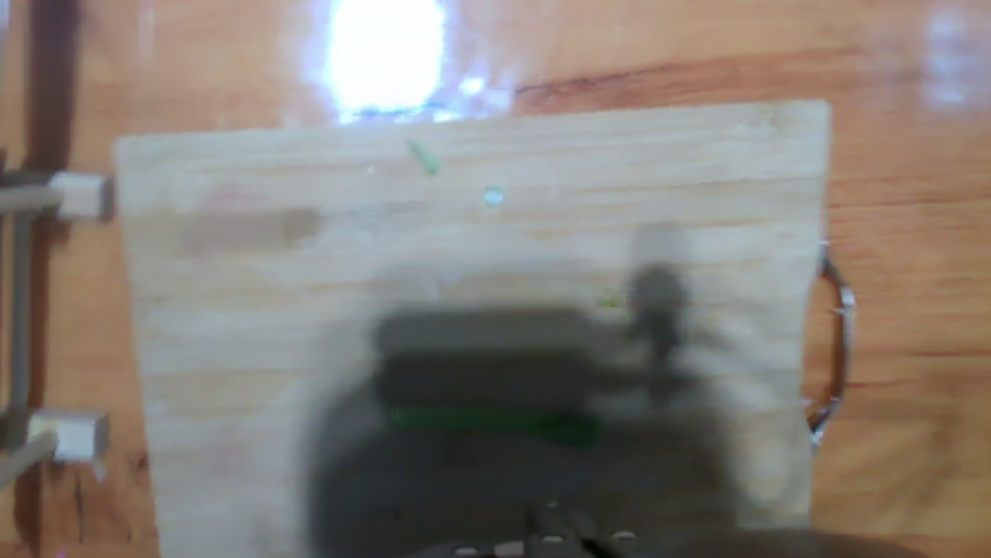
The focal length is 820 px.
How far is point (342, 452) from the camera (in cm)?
41.1
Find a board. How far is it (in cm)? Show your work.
Pixel: (565, 277)
Edges: (142, 382), (801, 348)
Span in the image = √((801 − 142)² + (382 − 348)²) = 660 px
True span ≈ 32.3 cm
Depth = focal length × true span / span in the image = 820 × 32.3 / 660 = 40.1 cm
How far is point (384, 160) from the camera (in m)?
0.385
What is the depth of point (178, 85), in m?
0.393
